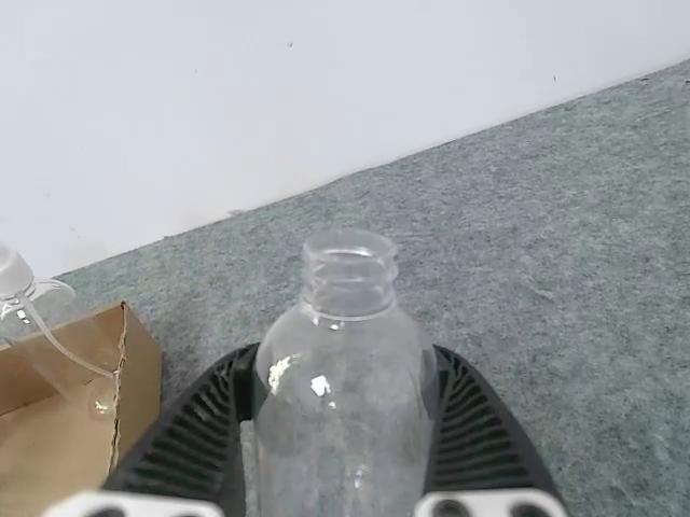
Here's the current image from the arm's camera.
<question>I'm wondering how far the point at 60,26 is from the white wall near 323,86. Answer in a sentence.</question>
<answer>It comes to 19.7 centimetres.</answer>
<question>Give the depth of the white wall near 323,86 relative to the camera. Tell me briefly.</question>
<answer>Around 41.4 centimetres.</answer>
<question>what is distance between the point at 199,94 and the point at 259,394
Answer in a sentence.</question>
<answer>It's about 34.2 centimetres.</answer>
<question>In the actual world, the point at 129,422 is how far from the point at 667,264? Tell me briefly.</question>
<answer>Best guess: 32.6 centimetres.</answer>
